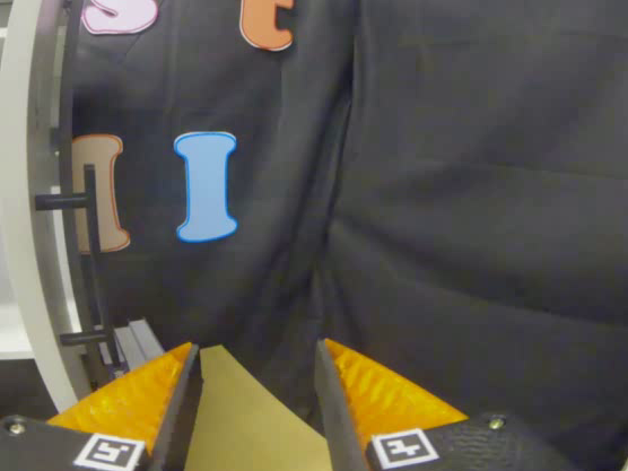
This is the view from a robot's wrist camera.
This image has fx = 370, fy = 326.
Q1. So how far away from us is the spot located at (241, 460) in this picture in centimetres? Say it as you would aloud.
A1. fifty-seven centimetres

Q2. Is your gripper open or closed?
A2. My gripper is open, with a gap between its two fingers.

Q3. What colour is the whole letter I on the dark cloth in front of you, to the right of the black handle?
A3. Light blue

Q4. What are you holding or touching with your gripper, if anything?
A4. My gripper doesn't appear to be holding anything.

